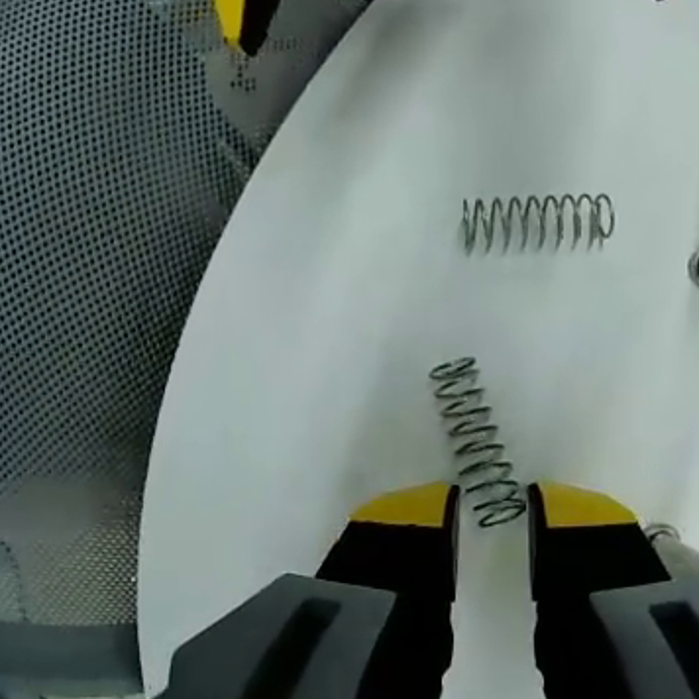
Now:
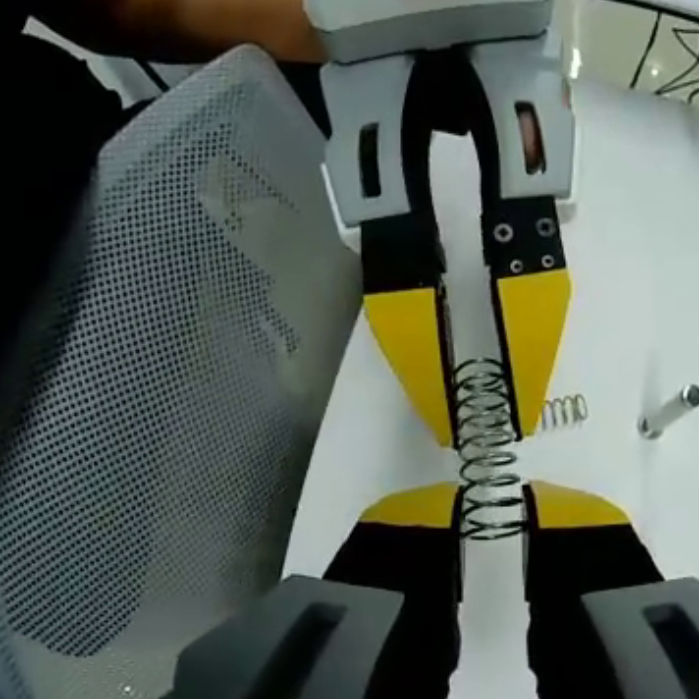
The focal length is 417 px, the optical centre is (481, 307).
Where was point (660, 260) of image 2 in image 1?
out of view
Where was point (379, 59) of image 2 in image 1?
out of view
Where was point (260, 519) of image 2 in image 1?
[143, 358]
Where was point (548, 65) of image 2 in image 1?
out of view
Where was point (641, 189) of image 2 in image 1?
out of view
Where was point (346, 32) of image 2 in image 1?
out of view
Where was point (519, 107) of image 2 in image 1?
out of view
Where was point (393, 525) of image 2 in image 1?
on the gripper
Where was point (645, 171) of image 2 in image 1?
out of view
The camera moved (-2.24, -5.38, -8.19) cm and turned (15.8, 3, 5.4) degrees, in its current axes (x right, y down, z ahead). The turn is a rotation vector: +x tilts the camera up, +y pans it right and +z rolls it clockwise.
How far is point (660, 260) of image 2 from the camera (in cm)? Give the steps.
Same point in image 1: out of view, so can't triangulate
Depth by eye: about 28.9 cm
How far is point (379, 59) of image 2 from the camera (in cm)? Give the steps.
Same point in image 1: out of view, so can't triangulate
Depth by eye: about 11.7 cm
